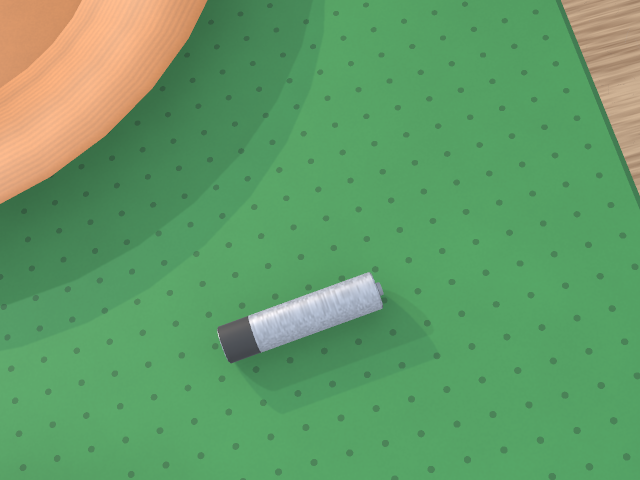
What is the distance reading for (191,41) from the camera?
0.351 meters

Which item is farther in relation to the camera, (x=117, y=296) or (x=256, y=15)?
(x=256, y=15)

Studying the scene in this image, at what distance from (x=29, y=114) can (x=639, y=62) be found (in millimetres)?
842

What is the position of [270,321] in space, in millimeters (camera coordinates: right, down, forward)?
(-13, 22, 298)

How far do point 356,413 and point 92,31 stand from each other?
0.476 feet

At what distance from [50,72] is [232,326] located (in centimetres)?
10.5

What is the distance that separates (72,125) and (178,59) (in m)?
0.043

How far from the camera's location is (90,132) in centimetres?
32.2

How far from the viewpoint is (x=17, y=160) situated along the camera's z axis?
32.4cm

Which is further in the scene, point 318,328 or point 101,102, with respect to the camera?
point 101,102

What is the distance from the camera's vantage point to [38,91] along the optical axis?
341mm

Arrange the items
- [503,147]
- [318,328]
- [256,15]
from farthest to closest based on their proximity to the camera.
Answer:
[256,15] → [503,147] → [318,328]

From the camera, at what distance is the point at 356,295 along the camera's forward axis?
0.978 feet

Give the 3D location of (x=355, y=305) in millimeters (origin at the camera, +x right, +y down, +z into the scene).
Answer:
(9, 17, 298)

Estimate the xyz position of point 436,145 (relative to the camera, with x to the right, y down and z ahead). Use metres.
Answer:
(0.034, -0.027, 0.324)

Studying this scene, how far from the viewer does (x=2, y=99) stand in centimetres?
34.5

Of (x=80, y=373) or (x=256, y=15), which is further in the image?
(x=256, y=15)

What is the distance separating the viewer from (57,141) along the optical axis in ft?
1.062

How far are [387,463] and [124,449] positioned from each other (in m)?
0.070

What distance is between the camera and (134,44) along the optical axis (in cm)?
33.6

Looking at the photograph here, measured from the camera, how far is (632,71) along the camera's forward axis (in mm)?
1067

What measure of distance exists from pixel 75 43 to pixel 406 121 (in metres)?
0.106

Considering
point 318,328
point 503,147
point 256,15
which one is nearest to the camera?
point 318,328
